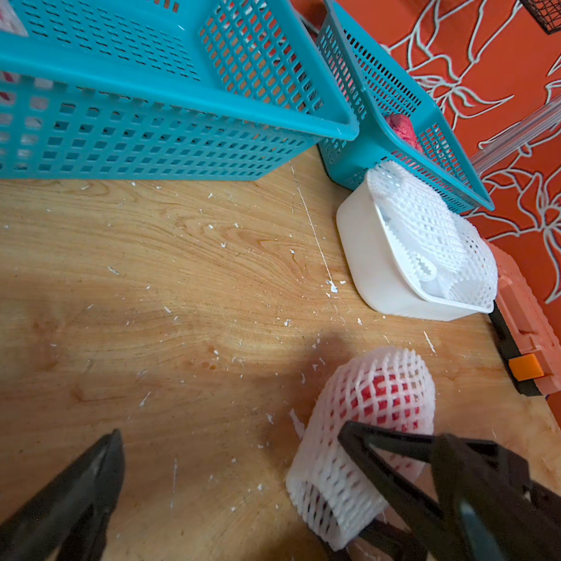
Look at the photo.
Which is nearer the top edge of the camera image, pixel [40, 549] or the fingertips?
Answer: The fingertips are nearer the top of the camera image than pixel [40, 549].
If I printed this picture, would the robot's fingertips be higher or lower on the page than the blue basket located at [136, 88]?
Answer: In the picture, the robot's fingertips appear lower than the blue basket located at [136, 88].
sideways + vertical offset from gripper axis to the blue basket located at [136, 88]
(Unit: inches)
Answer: Move the gripper 2.2 in to the left and 3.6 in up.
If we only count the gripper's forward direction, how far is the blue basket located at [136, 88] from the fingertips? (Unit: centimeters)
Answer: About 7.9 cm along the axis.
